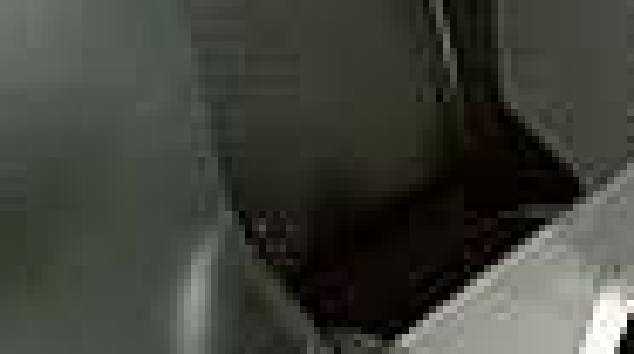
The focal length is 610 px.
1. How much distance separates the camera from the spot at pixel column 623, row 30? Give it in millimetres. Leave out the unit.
457
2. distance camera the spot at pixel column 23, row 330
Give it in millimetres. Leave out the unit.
187
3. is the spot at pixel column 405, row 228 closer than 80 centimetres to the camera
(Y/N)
Y
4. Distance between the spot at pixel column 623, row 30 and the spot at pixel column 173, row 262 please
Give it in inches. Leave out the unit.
15.0
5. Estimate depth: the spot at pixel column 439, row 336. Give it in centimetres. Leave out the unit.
21.8
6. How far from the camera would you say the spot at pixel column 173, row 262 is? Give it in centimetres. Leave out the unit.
22.1
